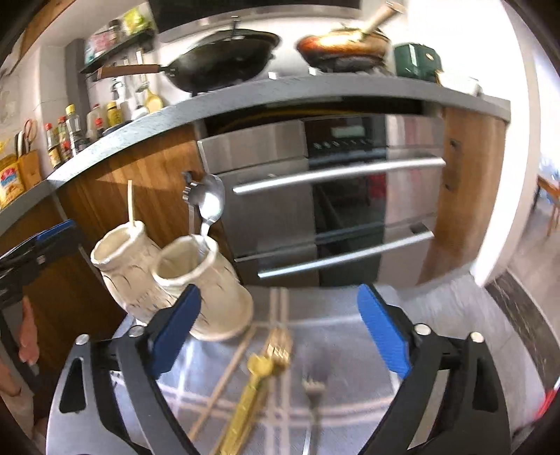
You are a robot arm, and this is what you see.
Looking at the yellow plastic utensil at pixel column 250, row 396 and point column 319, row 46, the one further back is point column 319, row 46.
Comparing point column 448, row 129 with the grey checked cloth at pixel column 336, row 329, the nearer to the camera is the grey checked cloth at pixel column 336, row 329.
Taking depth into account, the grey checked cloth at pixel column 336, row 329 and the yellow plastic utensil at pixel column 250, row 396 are 0.129 meters apart.
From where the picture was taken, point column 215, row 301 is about 0.206 meters away.
